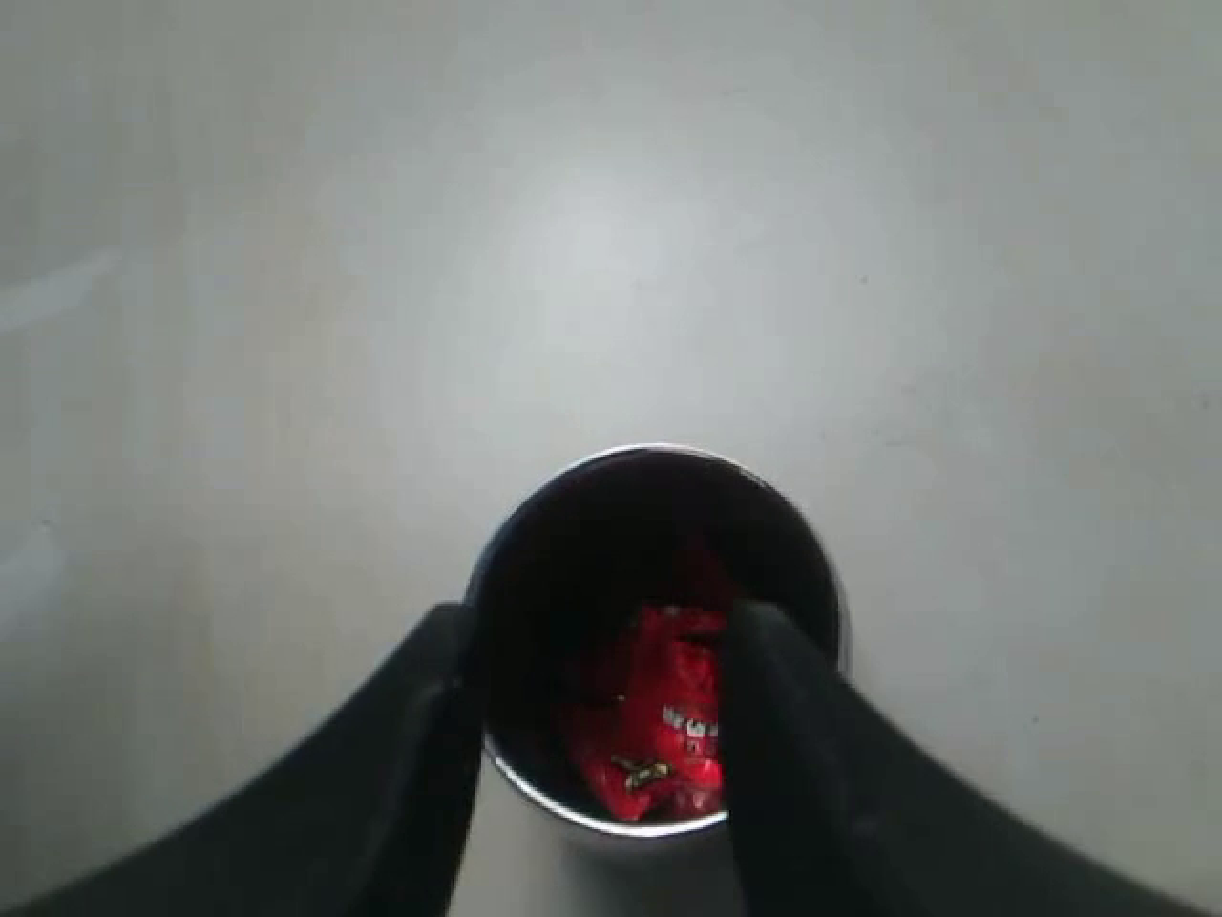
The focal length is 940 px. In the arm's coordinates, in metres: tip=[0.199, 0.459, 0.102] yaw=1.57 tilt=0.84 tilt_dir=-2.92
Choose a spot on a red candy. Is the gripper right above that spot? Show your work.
Red candy: at (659, 736)
Where the gripper would land: (680, 739)
Offset right in the image ≈ -0.005 m
Offset up in the image ≈ 0.001 m
Image right, in the arm's axes = (cos(yaw), sin(yaw)) = (cos(1.57), sin(1.57)) = (0.001, 1.000)
Image up, in the arm's axes = (-sin(yaw), cos(yaw)) = (-1.000, 0.001)
Move = offset right · image right + offset up · image up = -0.005 · (0.001, 1.000) + 0.001 · (-1.000, 0.001) = (-0.001, -0.005) m
Goal = tip + move = (0.199, 0.459) + (-0.001, -0.005) = (0.198, 0.454) m
Length of the move = √((-0.001)² + (-0.005)²) = 0.005 m
Lined up (within 0.02 m)? 0.005 < 0.02, so yes
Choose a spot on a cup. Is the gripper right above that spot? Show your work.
Cup: at (650, 459)
Where the gripper would land: (680, 739)
Offset right in the image ≈ -0.001 m
Offset up in the image ≈ 0.046 m
Image right, in the arm's axes = (cos(yaw), sin(yaw)) = (cos(1.57), sin(1.57)) = (0.001, 1.000)
Image up, in the arm's axes = (-sin(yaw), cos(yaw)) = (-1.000, 0.001)
Move = offset right · image right + offset up · image up = -0.001 · (0.001, 1.000) + 0.046 · (-1.000, 0.001) = (-0.046, -0.001) m
Goal = tip + move = (0.199, 0.459) + (-0.046, -0.001) = (0.153, 0.458) m
Length of the move = √((-0.046)² + (-0.001)²) = 0.046 m
Lined up (within 0.02 m)? 0.046 ≥ 0.02, so no
